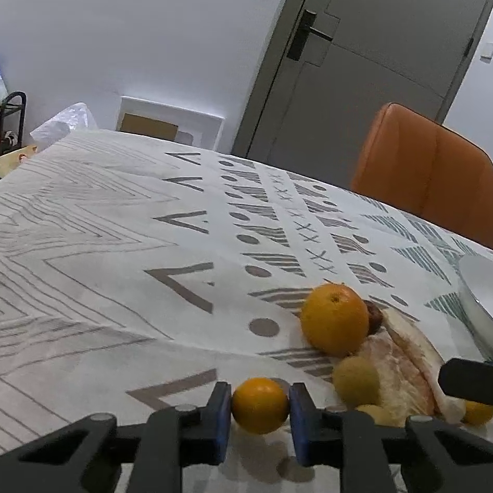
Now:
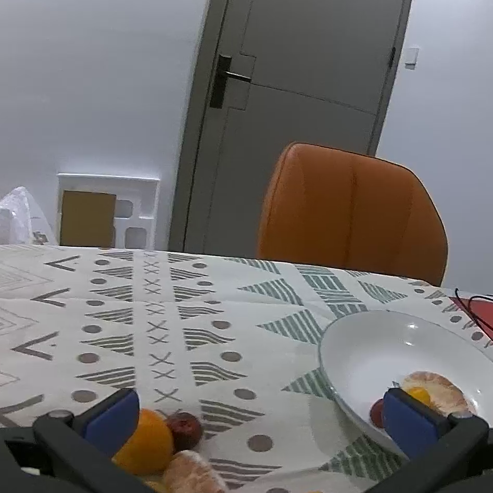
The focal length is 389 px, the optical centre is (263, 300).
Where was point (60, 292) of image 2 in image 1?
[193, 179]
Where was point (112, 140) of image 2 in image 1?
[182, 72]
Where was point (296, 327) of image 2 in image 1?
[419, 258]
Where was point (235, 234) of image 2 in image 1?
hidden
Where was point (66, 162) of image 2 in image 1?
[130, 87]
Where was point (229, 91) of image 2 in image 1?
[308, 46]
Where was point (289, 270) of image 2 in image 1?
[395, 212]
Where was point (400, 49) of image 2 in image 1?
[477, 41]
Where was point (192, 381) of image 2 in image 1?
[356, 279]
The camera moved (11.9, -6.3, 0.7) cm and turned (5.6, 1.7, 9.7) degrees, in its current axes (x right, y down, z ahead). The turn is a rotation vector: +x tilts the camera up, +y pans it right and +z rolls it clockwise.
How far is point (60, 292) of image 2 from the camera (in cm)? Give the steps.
In image 1: (193, 179)
Lens distortion: too large to triangulate
Estimated depth ≈ 37.6 cm
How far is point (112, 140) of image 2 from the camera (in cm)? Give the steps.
In image 1: (182, 72)
Lens distortion: too large to triangulate
Estimated depth ≈ 145.8 cm
